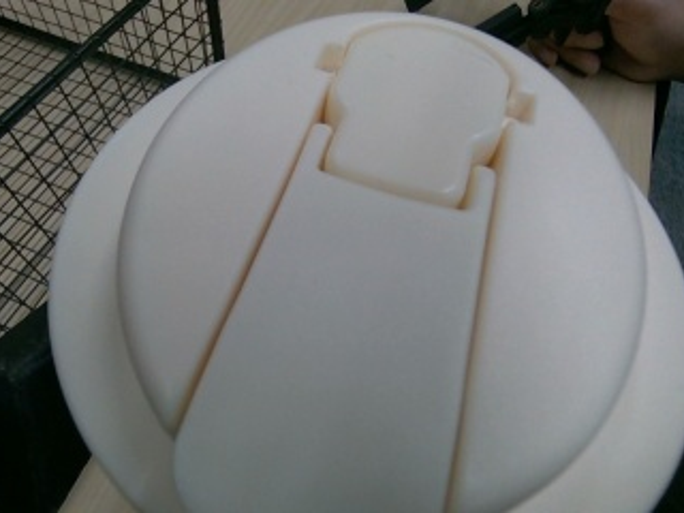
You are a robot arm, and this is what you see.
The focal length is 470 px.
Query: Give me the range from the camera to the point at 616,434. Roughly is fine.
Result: ~6 centimeters.
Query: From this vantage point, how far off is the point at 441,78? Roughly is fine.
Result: ~7 centimeters.
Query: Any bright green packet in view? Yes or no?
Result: No.
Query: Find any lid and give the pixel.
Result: 383,268
